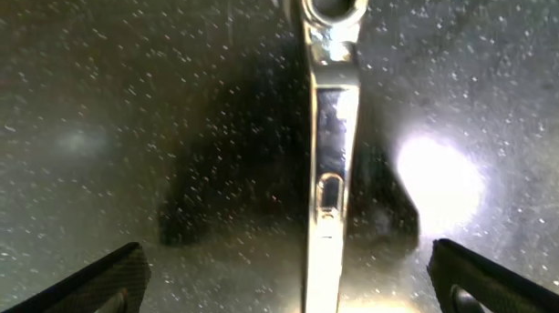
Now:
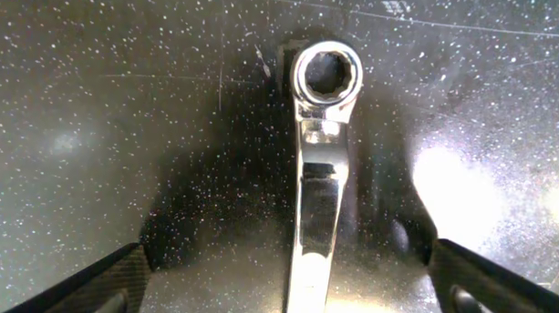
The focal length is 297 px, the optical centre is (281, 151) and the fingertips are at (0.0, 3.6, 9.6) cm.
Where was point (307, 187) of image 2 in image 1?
[322, 104]
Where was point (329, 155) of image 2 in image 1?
[341, 72]
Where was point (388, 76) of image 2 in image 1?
out of view
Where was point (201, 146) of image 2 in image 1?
[215, 82]
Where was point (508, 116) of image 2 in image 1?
[517, 32]
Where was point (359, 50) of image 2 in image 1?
out of view
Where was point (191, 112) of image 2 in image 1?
[202, 48]
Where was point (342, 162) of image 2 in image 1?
[354, 81]
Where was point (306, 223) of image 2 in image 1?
[322, 141]
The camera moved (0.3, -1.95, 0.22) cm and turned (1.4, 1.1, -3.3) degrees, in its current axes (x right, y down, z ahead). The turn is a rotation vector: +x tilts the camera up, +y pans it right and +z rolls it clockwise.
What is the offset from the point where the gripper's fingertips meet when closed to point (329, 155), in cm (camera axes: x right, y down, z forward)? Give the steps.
In image 1: (341, 72)
Lens distortion: small
Corrected for the turn = (341, 72) rotated by (-1.4, -1.1, 3.3) degrees = (339, 83)
Parallax in y = 83 − 155 = -72 px
Pixels from centre = 83 − 151 = -68 px
Depth = (focal length × move down − pixels from centre × move ahead) / parallax = (297 × (-1.95) − (-68) × 0.22) / (-72) = (-579.15 − (-14.96)) / (-72) = -564.19 / (-72) = 7.8 cm
Right of the camera = (x − centre x) × depth / focal length = (329 − 281) × 7.8 / 297 = 1.3 cm
Down from the camera = (y − centre y) × depth / focal length = (155 − 151) × 7.8 / 297 = 0.1 cm
From the fingertips = (right, down, depth) − fingertips = (1.3, 0.1, 7.8) − (0.0, 3.6, 9.6) = (1.3, -3.5, -1.8) cm
Between the fingers? no
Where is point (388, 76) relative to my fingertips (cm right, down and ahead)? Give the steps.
In image 1: out of view, so can't triangulate
Depth ≈ 8.7 cm
Right of the camera = (x − centre x) × depth / focal length = (388 − 281) × 8.7 / 297 = 3.1 cm
Down from the camera = (y − centre y) × depth / focal length = (76 − 151) × 8.7 / 297 = -2.2 cm
From the fingertips = (right, down, depth) − fingertips = (3.1, -2.2, 8.7) − (0.0, 3.6, 9.6) = (3.1, -5.8, -0.9) cm
Between the fingers? no
